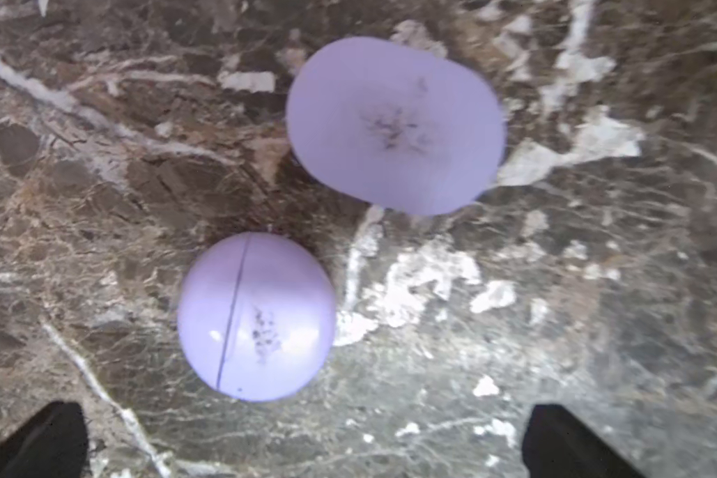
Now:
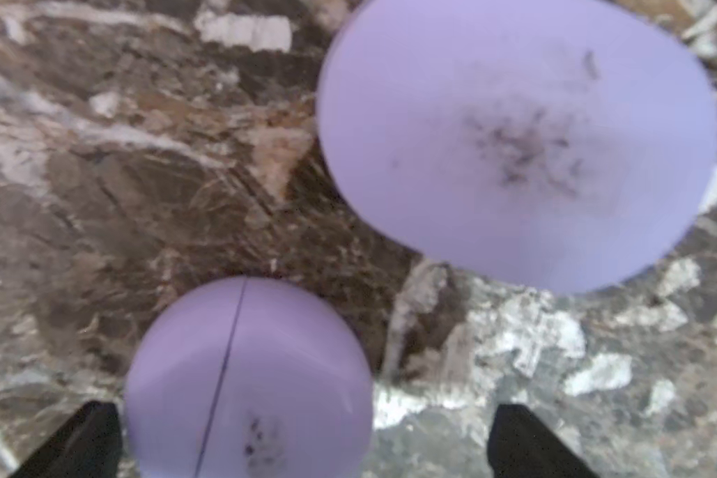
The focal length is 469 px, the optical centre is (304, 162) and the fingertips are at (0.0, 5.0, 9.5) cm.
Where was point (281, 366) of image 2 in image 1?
[272, 280]
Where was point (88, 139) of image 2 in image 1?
[153, 151]
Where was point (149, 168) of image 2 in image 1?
[190, 167]
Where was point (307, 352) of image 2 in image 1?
[288, 271]
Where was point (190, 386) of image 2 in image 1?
[215, 299]
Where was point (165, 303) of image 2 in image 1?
[199, 254]
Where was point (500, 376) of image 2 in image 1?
[426, 300]
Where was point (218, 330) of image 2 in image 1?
[233, 259]
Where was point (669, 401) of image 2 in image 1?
[544, 314]
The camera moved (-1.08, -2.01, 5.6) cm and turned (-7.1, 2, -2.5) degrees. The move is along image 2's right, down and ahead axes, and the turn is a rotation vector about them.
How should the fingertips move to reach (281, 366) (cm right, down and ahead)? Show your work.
Match in image 1: (272, 280)
Lens distortion: small
Corrected for the turn = (272, 280) rotated by (7.1, -2, 2.5) degrees = (253, 218)
Disparity in y = 218 − 366 = -148 px
Pixels from centre = 218 − 162 = 56 px
Depth = (focal length × move down − pixels from centre × move ahead) ÷ disparity = (469 × (-2.01) − 56 × 5.6) ÷ (-148) = (-942.69 − 313.6) ÷ (-148) = -1256.29 ÷ (-148) = 8.5 cm
Right of the camera ≈ -0.4 cm
Down from the camera ≈ 3.5 cm
Offset = (right, down, depth) − fingertips = (-0.4, 3.5, 8.5) − (0.0, 5.0, 9.5) = (-0.4, -1.5, -1.0) cm
If I closed now, would that point be between the fingertips? no
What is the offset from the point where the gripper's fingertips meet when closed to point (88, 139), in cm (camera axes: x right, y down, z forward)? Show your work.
Match in image 1: (153, 151)
Lens distortion: small
Corrected for the turn = (153, 151) rotated by (7.1, -2, 2.5) degrees = (135, 85)
Disparity in y = 85 − 139 = -54 px
Pixels from centre = 85 − 162 = -77 px
Depth = (focal length × move down − pixels from centre × move ahead) ÷ disparity = (469 × (-2.01) − (-77) × 5.6) ÷ (-54) = (-942.69 − (-431.2)) ÷ (-54) = -511.49 ÷ (-54) = 9.5 cm
Right of the camera = (x − centre x) × depth ÷ focal length = (88 − 304) × 9.5 ÷ 469 = -4.4 cm
Down from the camera = (y − centre y) × depth ÷ focal length = (139 − 162) × 9.5 ÷ 469 = -0.5 cm
Offset = (right, down, depth) − fingertips = (-4.4, -0.5, 9.5) − (0.0, 5.0, 9.5) = (-4.4, -5.5, 0.0) cm
If I closed now, would that point be between the fingertips? no
